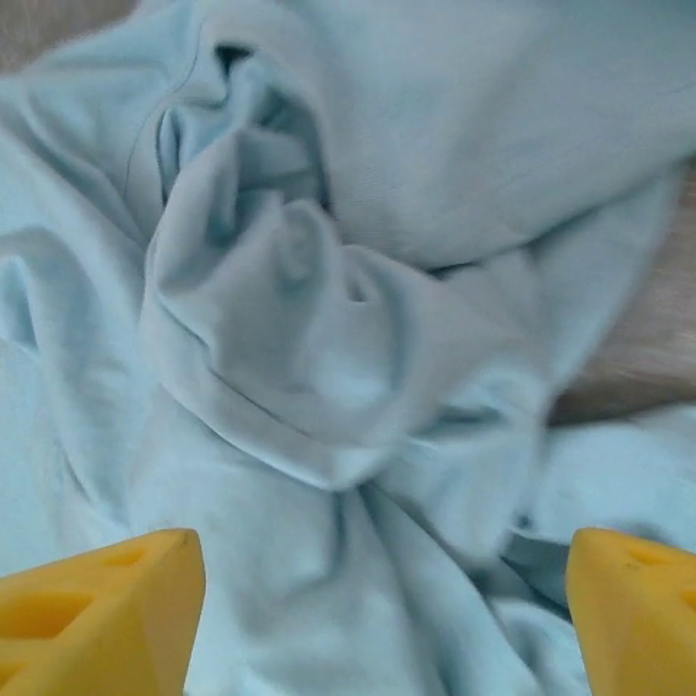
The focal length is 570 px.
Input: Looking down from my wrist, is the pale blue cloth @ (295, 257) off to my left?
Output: Yes.
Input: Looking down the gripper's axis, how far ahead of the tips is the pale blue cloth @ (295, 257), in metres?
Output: 0.075 m.
